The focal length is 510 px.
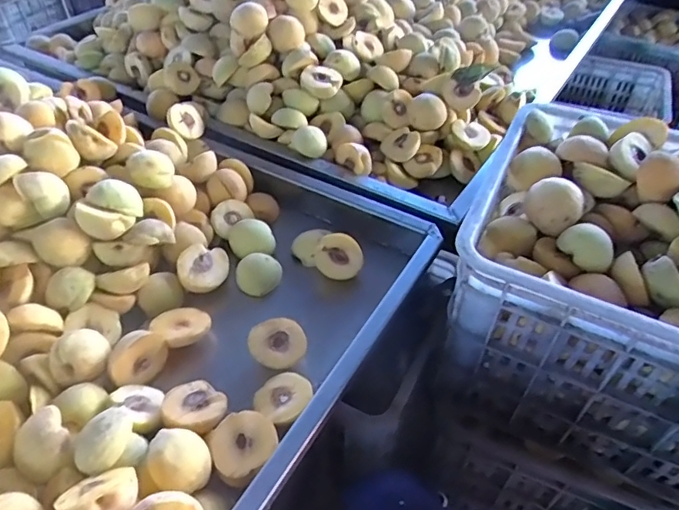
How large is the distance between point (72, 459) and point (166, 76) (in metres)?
0.655

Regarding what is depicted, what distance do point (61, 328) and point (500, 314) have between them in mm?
482

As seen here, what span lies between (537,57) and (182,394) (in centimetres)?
118.1

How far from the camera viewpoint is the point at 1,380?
52.5 cm

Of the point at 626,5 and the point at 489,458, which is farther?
the point at 626,5

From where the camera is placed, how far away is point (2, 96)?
0.729m

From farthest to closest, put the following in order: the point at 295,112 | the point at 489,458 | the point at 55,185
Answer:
the point at 295,112
the point at 489,458
the point at 55,185

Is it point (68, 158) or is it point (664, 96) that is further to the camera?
point (664, 96)

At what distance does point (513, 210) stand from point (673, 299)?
0.651 ft

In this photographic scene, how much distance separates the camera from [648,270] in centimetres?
53.9

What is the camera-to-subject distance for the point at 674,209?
570mm

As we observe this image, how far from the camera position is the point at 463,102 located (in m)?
0.837

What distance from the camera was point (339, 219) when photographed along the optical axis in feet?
2.498

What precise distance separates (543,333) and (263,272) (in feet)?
1.125

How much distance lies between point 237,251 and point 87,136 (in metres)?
0.239

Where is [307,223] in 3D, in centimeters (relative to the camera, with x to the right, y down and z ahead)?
(-4.9, -4.9, 78.3)

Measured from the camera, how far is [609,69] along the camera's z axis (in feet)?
4.609

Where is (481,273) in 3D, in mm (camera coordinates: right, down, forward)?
(144, 19, 520)

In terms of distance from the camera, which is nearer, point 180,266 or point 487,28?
point 180,266

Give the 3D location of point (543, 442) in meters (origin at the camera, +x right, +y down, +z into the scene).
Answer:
(0.263, 0.242, 0.660)

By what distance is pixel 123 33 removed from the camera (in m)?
1.005

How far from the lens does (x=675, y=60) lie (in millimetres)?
1293

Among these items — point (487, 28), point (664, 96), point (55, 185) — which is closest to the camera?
point (55, 185)
